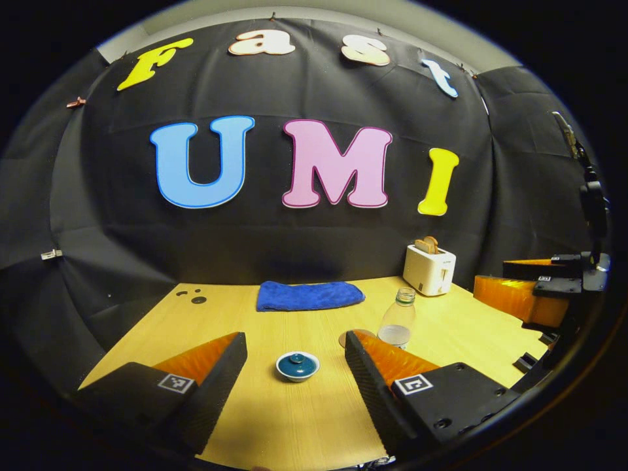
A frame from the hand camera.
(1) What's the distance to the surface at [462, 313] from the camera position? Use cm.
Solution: Maybe 52.3 cm.
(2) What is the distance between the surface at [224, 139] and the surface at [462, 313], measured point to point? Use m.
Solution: Looks like 0.970 m.
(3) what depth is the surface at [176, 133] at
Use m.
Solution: I'd say 0.480 m.
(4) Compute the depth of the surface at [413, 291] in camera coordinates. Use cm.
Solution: Somewhere near 28.7 cm.
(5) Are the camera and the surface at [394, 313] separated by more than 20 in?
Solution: Nope
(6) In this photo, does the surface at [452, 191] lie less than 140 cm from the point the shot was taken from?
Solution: Yep
